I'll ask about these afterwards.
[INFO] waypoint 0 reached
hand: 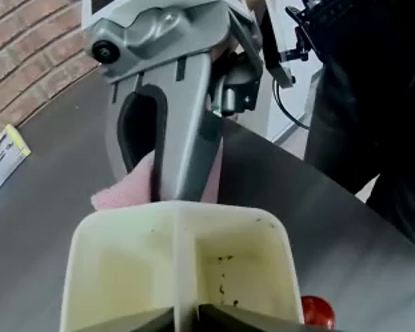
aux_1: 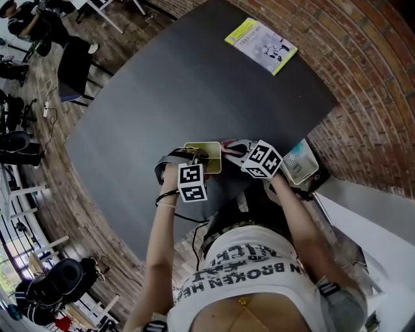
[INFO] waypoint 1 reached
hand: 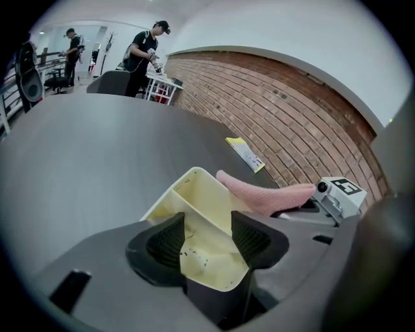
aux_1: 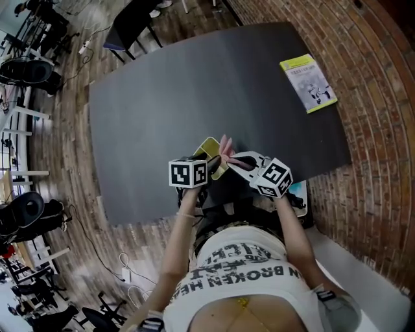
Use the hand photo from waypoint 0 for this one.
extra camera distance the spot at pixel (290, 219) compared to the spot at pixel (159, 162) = 69 millimetres.
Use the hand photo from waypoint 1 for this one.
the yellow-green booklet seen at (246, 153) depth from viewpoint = 574 millimetres.
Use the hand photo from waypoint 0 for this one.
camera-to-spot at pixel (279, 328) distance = 58 millimetres.
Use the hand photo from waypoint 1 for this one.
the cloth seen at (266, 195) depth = 96 millimetres.
